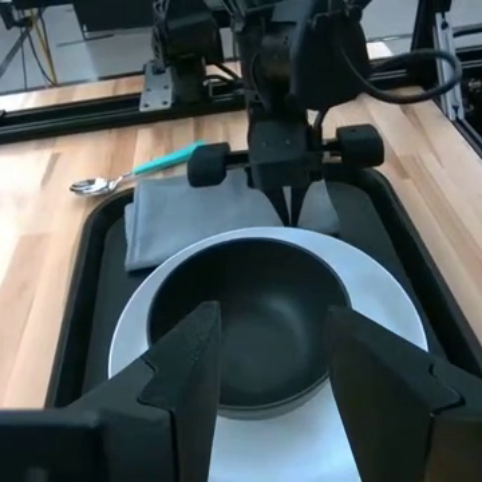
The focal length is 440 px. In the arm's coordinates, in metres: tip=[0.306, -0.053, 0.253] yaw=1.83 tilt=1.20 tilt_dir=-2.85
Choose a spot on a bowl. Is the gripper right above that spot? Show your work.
Bowl: at (257, 322)
Going straight down, the gripper lands: below the picture
Gap right in the picture ≈ -0.009 m
Gap up in the picture ≈ 0.179 m
Picture right, in the arm's axes = (cos(yaw), sin(yaw)) = (cos(1.83), sin(1.83)) = (-0.256, 0.967)
Picture up, in the arm's axes = (-sin(yaw), cos(yaw)) = (-0.967, -0.256)
Move = gap right × picture right + gap up × picture up = -0.009 × (-0.256, 0.967) + 0.179 × (-0.967, -0.256) = (-0.171, -0.055) m
New position = tip + move = (0.306, -0.053) + (-0.171, -0.055) = (0.135, -0.108) m
Distance to move = √((-0.171)² + (-0.055)²) = 0.180 m
Lined up (within 0.02 m)? 0.180 ≥ 0.02, so no
